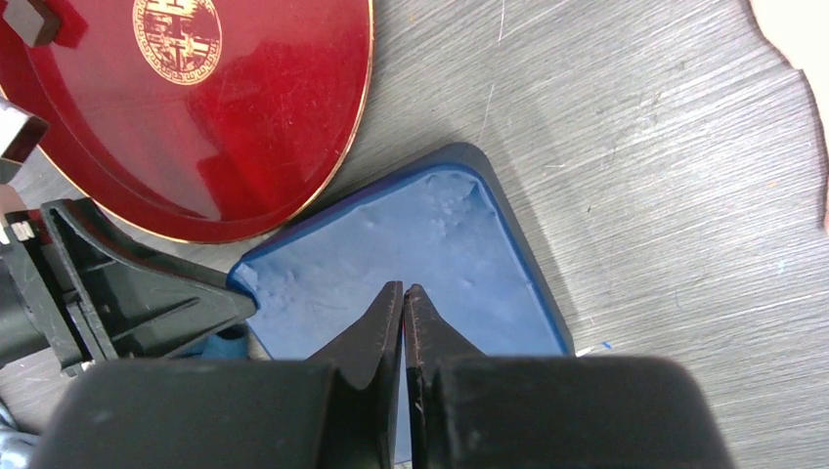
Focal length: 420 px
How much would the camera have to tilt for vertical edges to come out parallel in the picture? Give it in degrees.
66
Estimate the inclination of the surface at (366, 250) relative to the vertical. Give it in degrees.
85
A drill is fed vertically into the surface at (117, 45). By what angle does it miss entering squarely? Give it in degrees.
2
